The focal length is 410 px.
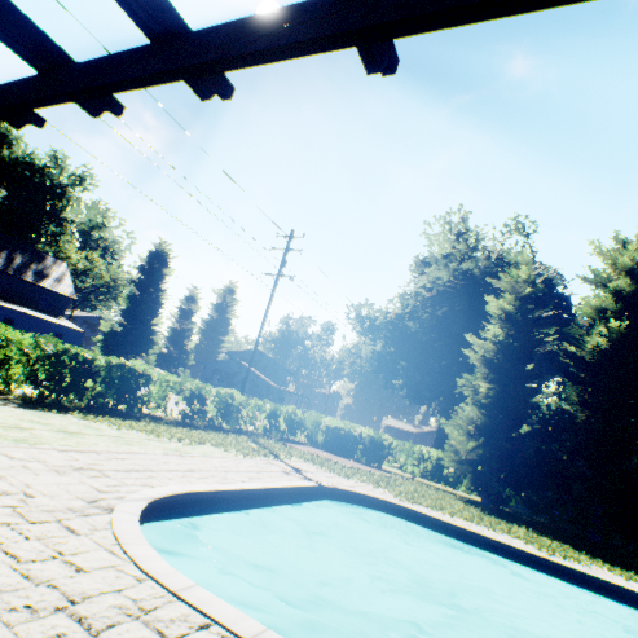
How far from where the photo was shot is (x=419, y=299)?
35375 mm

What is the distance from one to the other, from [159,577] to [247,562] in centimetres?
600

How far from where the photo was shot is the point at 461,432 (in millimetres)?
19332

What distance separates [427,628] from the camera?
11247 mm

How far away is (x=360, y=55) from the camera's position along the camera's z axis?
1387 mm

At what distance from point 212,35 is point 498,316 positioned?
72.4ft

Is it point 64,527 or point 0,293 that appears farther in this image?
point 0,293

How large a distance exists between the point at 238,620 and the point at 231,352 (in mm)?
74178

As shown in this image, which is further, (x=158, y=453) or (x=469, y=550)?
(x=469, y=550)

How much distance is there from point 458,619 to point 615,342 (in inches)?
479

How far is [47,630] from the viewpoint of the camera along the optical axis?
2786mm

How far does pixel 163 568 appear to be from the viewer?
13.3 ft

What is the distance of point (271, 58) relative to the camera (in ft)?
4.25

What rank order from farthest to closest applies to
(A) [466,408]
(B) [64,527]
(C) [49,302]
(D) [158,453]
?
1. (C) [49,302]
2. (A) [466,408]
3. (D) [158,453]
4. (B) [64,527]

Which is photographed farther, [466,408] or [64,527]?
[466,408]

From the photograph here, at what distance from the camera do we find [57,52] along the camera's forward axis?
6.48ft

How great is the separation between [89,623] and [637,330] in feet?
71.7

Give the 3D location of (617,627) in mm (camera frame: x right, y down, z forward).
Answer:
(6943, 7166, 9733)

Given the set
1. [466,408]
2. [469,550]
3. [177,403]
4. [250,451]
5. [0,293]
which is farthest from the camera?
[0,293]

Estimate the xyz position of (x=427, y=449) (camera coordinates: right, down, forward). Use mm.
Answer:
(5937, 7168, 22753)

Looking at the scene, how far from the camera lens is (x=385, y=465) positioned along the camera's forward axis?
2427cm

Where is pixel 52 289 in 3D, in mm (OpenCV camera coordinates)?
(-30173, -3330, 46491)

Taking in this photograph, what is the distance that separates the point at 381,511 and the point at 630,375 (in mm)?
12927
